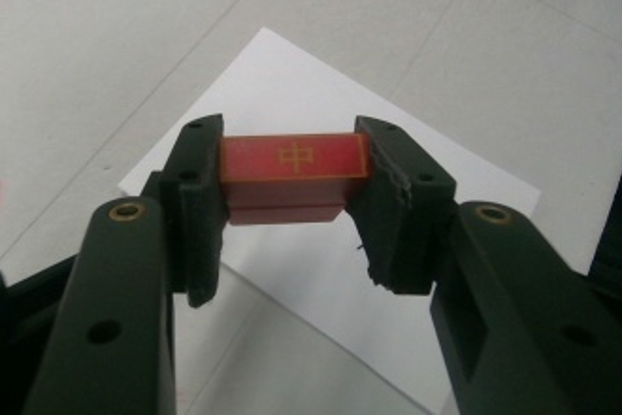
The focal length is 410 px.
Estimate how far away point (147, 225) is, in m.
0.070
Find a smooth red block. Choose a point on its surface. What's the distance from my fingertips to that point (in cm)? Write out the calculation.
Where the fingertips would meet: at (278, 171), depth ~ 10.8 cm
Smooth red block: at (291, 174), depth ~ 8.0 cm
Ahead = object depth - fingertip depth = 8.0 - 10.8 = -2.8 cm
Right of the fingertips ~ 0.1 cm
Down from the fingertips ~ 0.2 cm
Total distance = sqrt(ahead**2 + right**2 + down**2) = sqrt((-2.8)**2 + 0.1**2 + 0.2**2) = 2.8 cm
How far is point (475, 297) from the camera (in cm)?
6.4
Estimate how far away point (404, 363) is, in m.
0.152
